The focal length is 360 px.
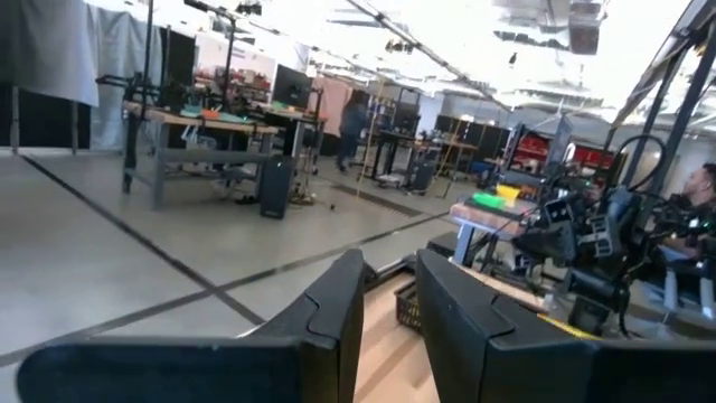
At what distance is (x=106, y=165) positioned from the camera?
4.20m

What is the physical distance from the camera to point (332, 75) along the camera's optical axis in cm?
553.6

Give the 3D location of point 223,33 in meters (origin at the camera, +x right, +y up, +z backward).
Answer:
(-1.818, 2.274, -4.771)

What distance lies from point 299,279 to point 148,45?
3.05 m

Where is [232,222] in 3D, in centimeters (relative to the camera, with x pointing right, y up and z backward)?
(-117.8, -16.1, -332.8)

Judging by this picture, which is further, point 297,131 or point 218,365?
point 297,131

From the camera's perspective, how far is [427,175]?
5853 millimetres

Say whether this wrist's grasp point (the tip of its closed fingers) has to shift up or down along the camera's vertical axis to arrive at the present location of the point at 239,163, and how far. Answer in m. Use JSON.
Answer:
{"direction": "up", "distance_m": 0.439}

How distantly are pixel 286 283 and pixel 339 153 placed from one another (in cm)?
368.0

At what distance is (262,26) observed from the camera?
5.21 meters

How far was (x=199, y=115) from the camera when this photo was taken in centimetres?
327.2

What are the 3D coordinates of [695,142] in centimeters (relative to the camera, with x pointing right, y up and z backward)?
(327.4, 60.5, -350.3)

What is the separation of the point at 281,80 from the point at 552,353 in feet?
15.15

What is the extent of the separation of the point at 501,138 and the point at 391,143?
1693 millimetres

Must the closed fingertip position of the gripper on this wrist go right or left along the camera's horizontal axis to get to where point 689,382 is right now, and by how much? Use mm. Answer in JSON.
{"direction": "right", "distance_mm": 23}

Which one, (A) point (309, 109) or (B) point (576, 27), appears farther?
(A) point (309, 109)

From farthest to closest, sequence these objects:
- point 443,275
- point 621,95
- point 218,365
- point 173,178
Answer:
1. point 621,95
2. point 173,178
3. point 443,275
4. point 218,365

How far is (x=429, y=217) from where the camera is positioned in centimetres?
493.7

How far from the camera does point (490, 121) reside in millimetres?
5504

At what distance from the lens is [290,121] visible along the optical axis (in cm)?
454.3

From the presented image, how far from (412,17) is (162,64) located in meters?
3.10

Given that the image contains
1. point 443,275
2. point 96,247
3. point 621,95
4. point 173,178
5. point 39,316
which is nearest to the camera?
point 443,275

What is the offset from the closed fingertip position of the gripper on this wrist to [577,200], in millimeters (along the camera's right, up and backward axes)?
(336, 25, -462)

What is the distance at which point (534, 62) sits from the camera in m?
4.89

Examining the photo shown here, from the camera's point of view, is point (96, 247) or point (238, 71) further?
point (238, 71)

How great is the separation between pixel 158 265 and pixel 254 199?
70.68 inches

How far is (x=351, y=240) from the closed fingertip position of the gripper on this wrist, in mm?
3446
